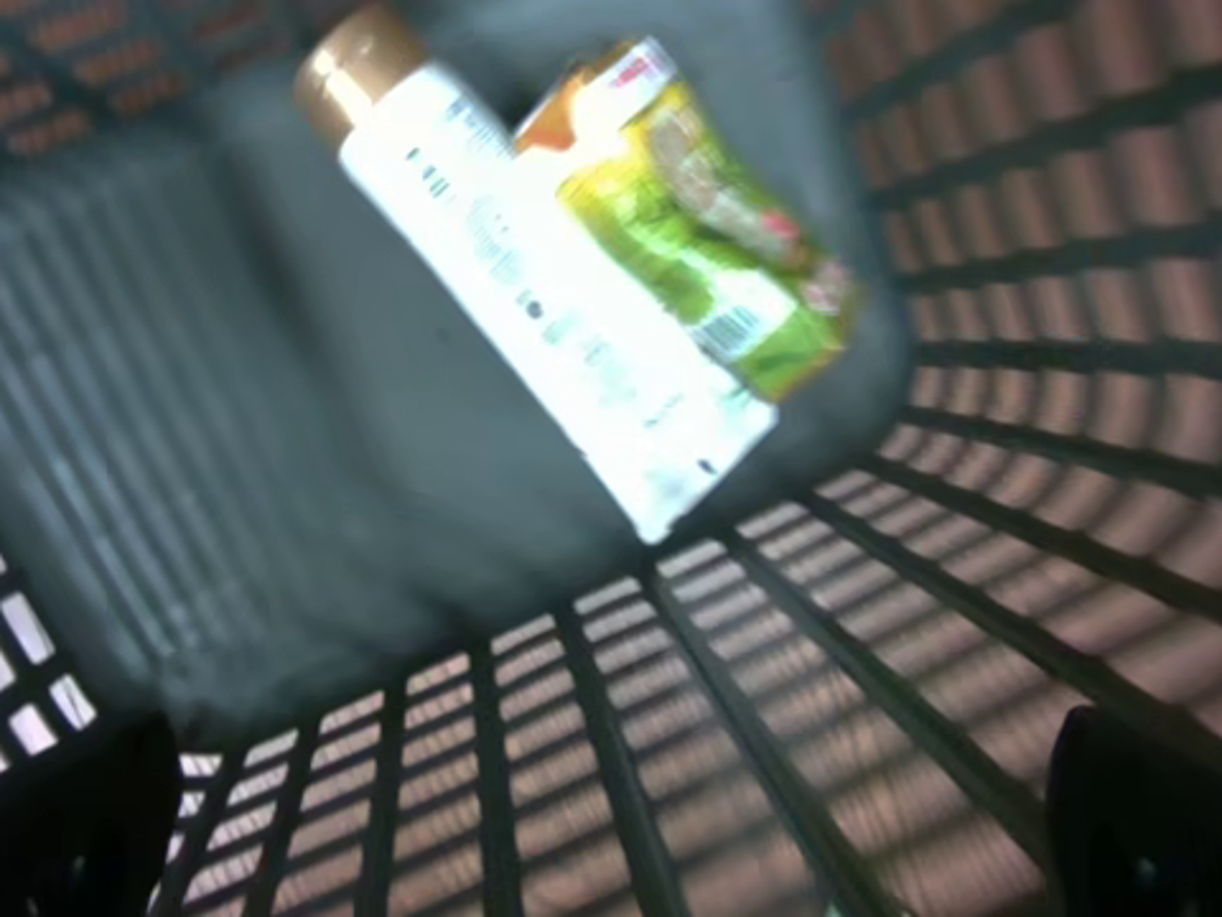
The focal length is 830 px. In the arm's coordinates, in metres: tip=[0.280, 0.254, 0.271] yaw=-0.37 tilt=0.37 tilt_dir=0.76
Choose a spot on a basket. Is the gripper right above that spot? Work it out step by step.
Basket: pixel (1073, 513)
Spot straight below the gripper: (496, 470)
Error right in the image ≈ 0.159 m
Error up in the image ≈ 0.003 m
Image right, in the arm's axes = (cos(yaw), sin(yaw)) = (cos(-0.37), sin(-0.37)) = (0.932, -0.362)
Image up, in the arm's axes = (-sin(yaw), cos(yaw)) = (0.362, 0.932)
Move = error right * image right + error up * image up = 0.159 * (0.932, -0.362) + 0.003 * (0.362, 0.932) = (0.149, -0.055) m
New position = tip + move = (0.280, 0.254) + (0.149, -0.055) = (0.429, 0.199) m
Distance to move = sqrt(0.149^2 + (-0.055)^2) = 0.159 m
Lined up (within 0.02 m)? 0.159 >= 0.02, so no
